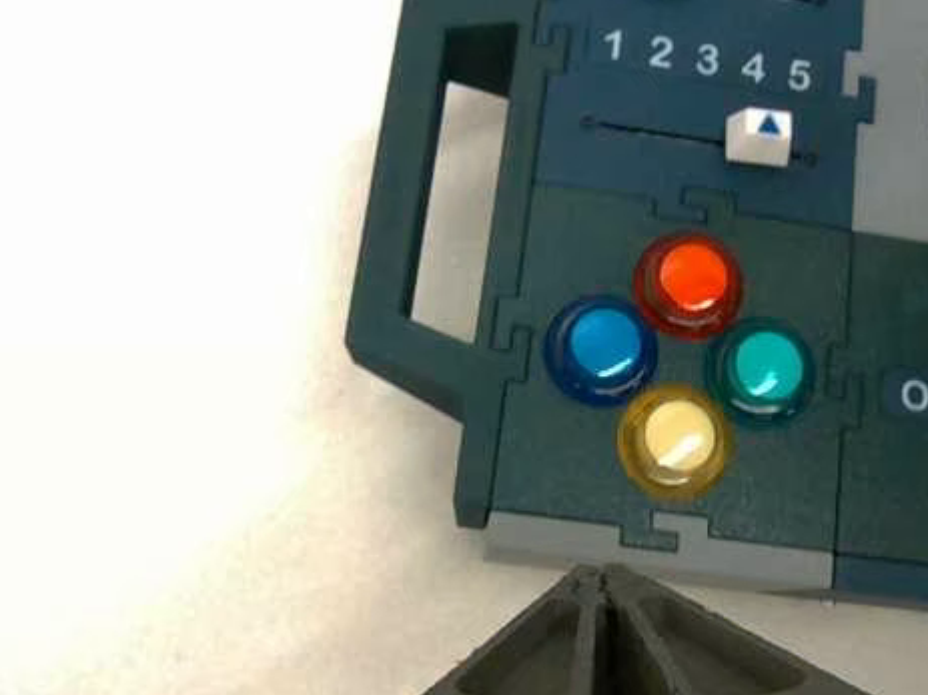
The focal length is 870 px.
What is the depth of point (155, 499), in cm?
31.6
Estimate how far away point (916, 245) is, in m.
0.268
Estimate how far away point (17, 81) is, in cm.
33.9
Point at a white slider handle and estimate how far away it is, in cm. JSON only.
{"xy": [760, 133], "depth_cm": 25.3}
